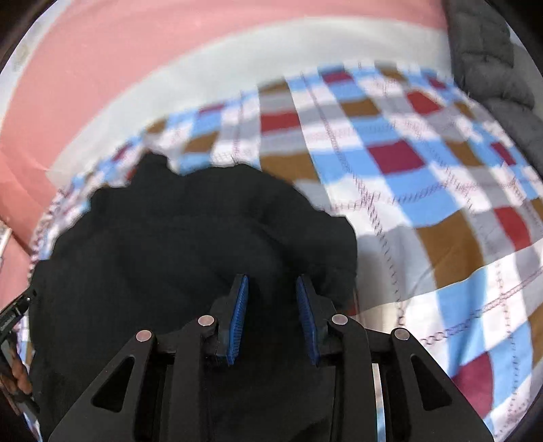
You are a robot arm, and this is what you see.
(1) What's the range from the camera to the spot at (380, 213) (inches)?
Solution: The camera is 7.6 inches from the spot at (380, 213).
(2) For this image, determine the depth of the spot at (437, 214). (in inches)
Solution: Around 6.7 inches.
(3) From where this photo was taken, how far away is the spot at (275, 100) (inches)?
Solution: About 14.8 inches from the camera.
(4) How far from the camera would you say the spot at (427, 135) is (inches)?
Solution: I'd estimate 9.6 inches.
(5) Camera-to-spot at (366, 160) range (inches)?
Solution: Somewhere near 9.7 inches.
(6) Find the depth of the spot at (181, 151). (in inches)
Solution: I'd estimate 13.8 inches.
